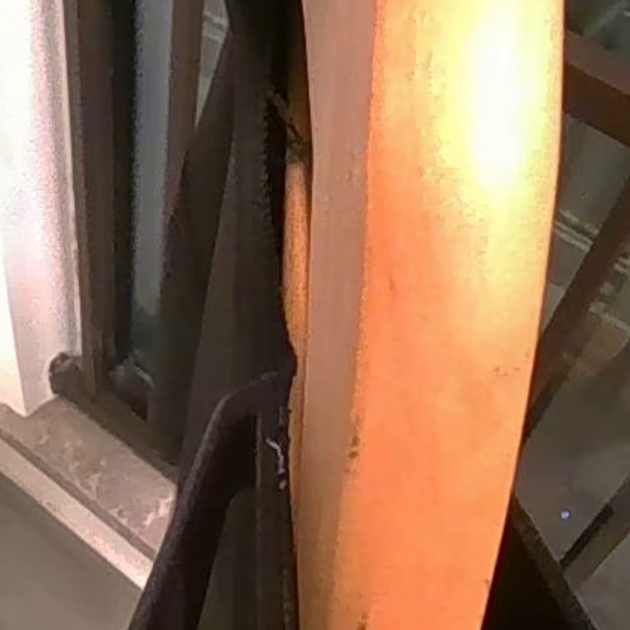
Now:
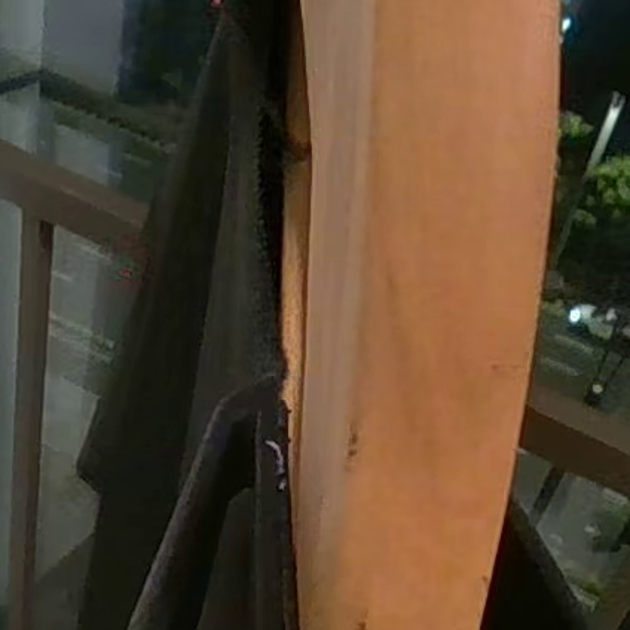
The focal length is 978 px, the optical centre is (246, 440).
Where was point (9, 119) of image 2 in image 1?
out of view
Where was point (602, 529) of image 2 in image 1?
out of view
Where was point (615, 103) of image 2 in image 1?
out of view
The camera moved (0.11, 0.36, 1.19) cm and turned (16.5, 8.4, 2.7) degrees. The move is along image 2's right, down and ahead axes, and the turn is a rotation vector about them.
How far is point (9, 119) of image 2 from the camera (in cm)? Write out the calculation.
In image 1: out of view, so can't triangulate
Depth: about 82.3 cm
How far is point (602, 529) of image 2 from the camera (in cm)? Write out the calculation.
In image 1: out of view, so can't triangulate
Depth: about 64.7 cm
